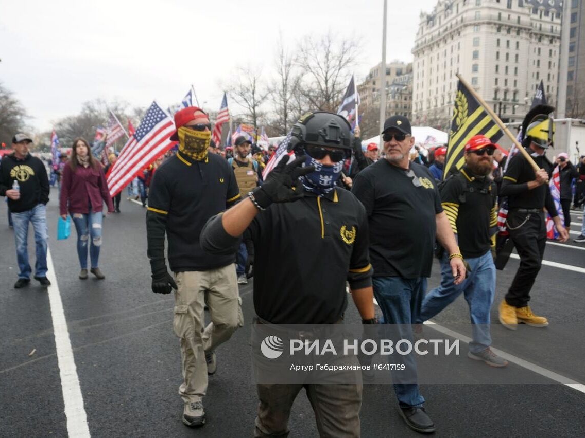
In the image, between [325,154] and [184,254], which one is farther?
[184,254]

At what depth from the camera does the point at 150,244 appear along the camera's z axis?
11.1 ft

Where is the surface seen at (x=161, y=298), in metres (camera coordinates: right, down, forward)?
(-1.69, 1.03, 6.33)

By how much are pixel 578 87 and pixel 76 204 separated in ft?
283

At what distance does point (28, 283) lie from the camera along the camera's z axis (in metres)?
6.92

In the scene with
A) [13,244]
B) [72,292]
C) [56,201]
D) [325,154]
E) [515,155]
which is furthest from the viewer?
[56,201]

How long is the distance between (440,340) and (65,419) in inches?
135

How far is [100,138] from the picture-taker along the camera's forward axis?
64.7ft

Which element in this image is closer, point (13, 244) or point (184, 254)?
point (184, 254)

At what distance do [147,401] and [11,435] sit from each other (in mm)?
876

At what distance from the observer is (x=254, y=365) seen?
2.41 m

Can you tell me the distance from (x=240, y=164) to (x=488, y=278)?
13.6 ft

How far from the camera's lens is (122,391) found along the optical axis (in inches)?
149

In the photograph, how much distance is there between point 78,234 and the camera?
7140mm

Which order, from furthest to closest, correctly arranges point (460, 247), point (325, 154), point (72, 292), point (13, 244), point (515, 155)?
point (13, 244), point (72, 292), point (515, 155), point (460, 247), point (325, 154)

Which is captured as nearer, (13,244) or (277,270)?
(277,270)

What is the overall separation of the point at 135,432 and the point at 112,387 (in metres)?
0.76

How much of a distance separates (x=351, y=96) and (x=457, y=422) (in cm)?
786

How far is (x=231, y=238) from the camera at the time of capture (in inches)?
82.4

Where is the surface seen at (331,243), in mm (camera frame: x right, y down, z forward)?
(181, 116, 2273)

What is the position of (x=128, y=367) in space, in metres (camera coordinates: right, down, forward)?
(-1.41, 1.28, 4.22)

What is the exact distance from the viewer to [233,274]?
372 centimetres

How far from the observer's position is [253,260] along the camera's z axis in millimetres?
3252
